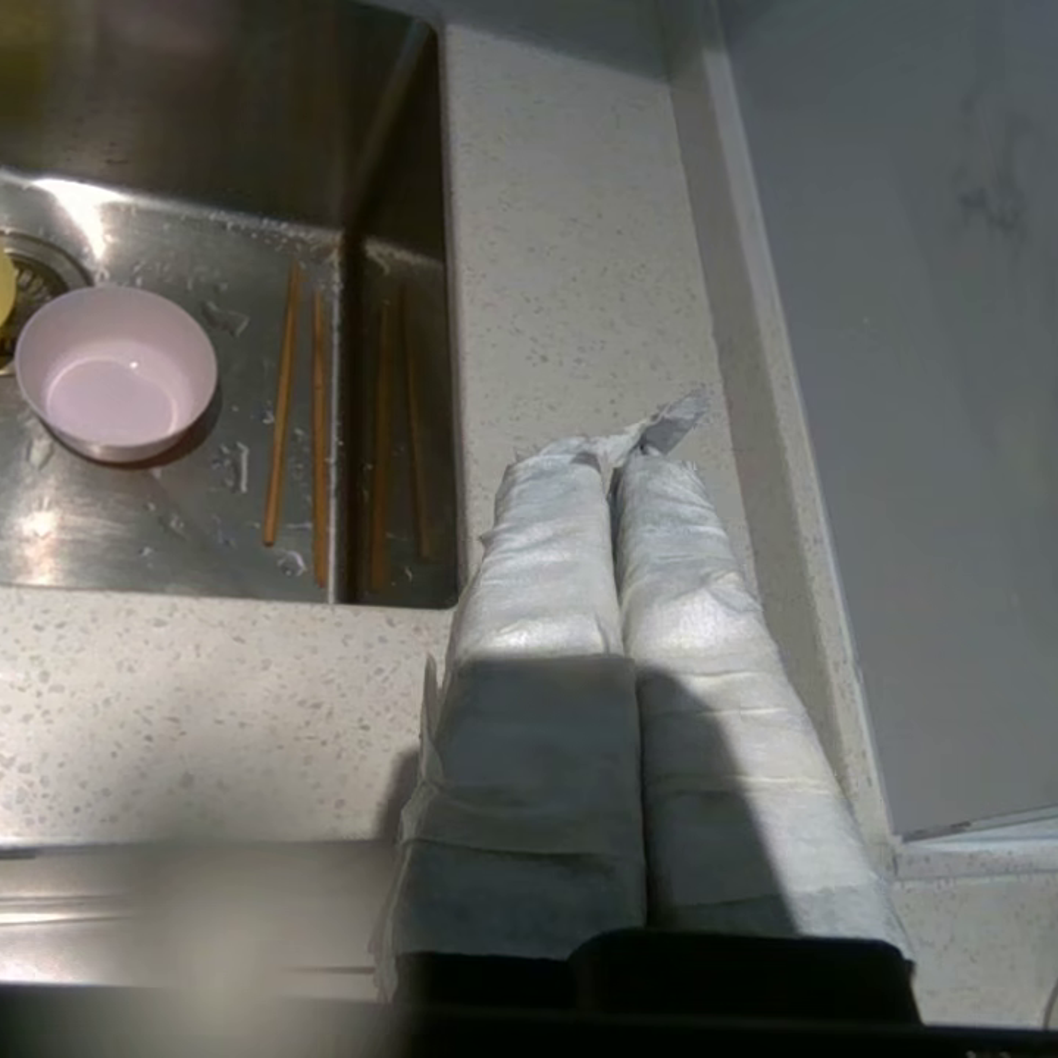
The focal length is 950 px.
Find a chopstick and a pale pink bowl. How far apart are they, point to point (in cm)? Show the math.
Chopstick: at (319, 340), depth ≈ 73.6 cm
Pale pink bowl: at (116, 362), depth ≈ 67.0 cm
Difference in the image plane ≈ 13.3 cm
Depth difference = 73.6 - 67.0 = 6.6 cm
Total distance = sqrt(difference in the image plane^2 + depth difference^2) = sqrt(13.3^2 + 6.6^2) = 14.8 cm
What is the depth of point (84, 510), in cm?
61.7
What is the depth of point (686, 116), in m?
0.619
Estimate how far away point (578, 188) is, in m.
0.571
